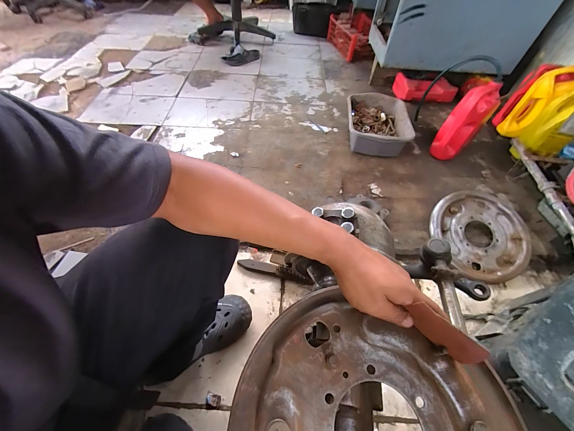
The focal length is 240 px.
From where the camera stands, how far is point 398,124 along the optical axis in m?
1.046

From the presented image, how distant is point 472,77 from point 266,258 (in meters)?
1.245

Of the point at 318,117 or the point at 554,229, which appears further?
the point at 318,117

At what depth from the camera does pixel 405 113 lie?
1056 mm

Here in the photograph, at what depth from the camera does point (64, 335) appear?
223mm

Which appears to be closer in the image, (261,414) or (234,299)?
(261,414)

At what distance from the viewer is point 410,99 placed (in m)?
1.190

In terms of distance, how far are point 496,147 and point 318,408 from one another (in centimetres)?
128.1

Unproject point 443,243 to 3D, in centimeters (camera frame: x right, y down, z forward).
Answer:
(26.2, 4.7, 40.8)

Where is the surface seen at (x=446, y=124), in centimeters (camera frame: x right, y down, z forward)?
(61.9, -35.3, 94.1)

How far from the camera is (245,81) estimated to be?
1.324 metres

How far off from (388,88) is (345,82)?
237 millimetres

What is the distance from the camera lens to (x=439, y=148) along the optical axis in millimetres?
999

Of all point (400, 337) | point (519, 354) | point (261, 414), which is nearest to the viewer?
point (261, 414)

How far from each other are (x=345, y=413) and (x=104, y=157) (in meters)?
0.368

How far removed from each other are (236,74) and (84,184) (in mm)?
1384

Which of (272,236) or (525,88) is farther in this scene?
(525,88)

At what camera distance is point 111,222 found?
0.265 m

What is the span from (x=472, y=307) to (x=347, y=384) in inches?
24.95

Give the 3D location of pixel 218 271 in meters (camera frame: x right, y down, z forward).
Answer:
(-0.098, 0.079, 0.347)

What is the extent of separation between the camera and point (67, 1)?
4.463ft

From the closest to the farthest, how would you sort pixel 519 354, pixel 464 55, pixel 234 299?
pixel 519 354 < pixel 234 299 < pixel 464 55

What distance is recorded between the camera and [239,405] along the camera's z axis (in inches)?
10.71
